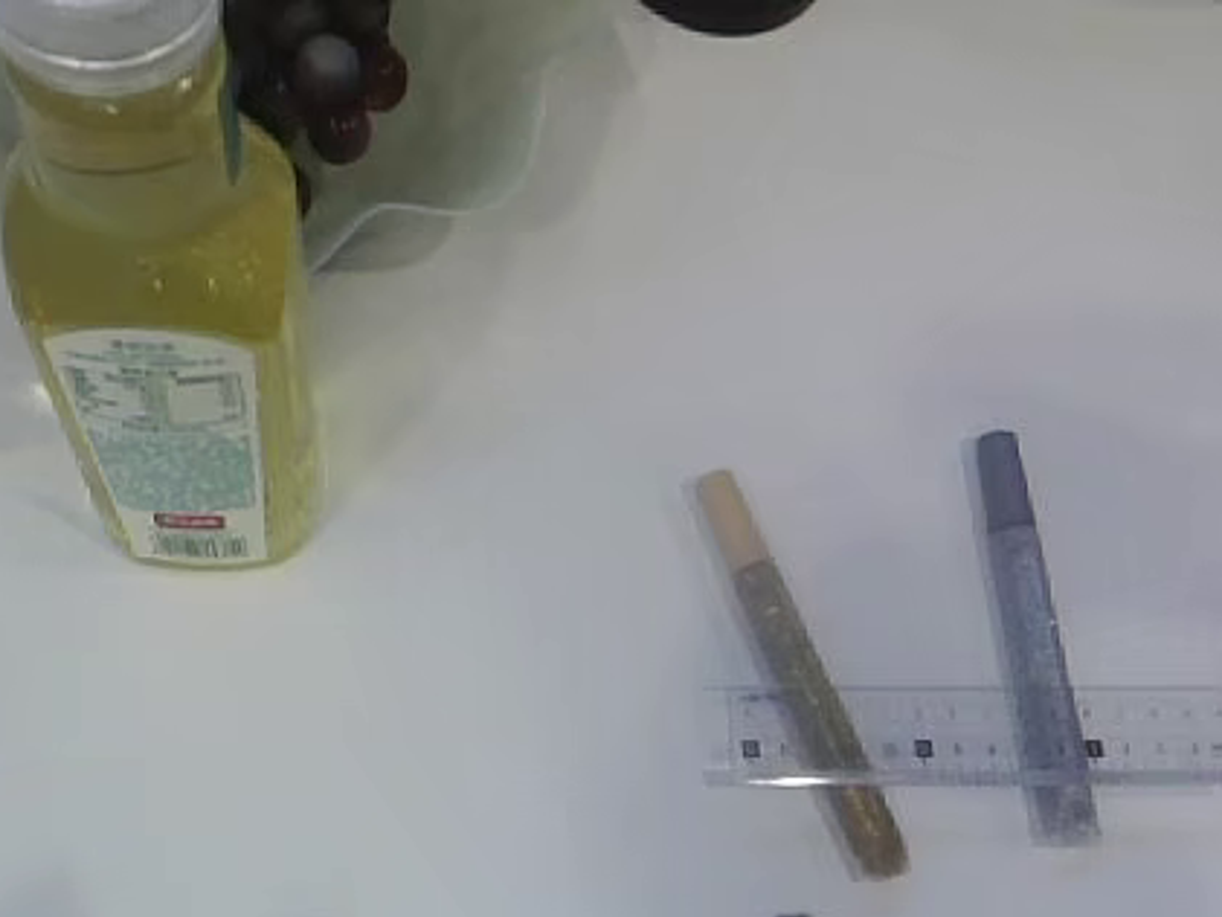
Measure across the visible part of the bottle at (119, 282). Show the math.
True size ≈ 5.9 cm
Opposite edges: (13, 292), (302, 267)
Size in pixels = √((302 - 13)² + (292 - 267)²) = 290 px
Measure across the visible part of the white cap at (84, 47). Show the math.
True size ≈ 3.4 cm
Opposite edges: (1, 47), (207, 47)
Size in pixels = 207 - 1 = 206 px
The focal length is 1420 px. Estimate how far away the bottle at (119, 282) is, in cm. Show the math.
Distance = focal length · true size / size in pixels = 1420 · 5.9 / 290 = 28.9 cm
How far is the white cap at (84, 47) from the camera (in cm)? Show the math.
Distance = focal length · true size / size in pixels = 1420 · 3.4 / 206 = 23.4 cm
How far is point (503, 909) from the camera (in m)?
0.39
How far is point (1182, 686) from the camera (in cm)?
43.2
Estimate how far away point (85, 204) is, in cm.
27.6
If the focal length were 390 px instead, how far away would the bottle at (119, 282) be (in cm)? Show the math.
Distance = focal length · true size / size in pixels = 390 · 5.9 / 290 = 7.9 cm
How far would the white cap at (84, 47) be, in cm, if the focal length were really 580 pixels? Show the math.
Distance = focal length · true size / size in pixels = 580 · 3.4 / 206 = 9.6 cm
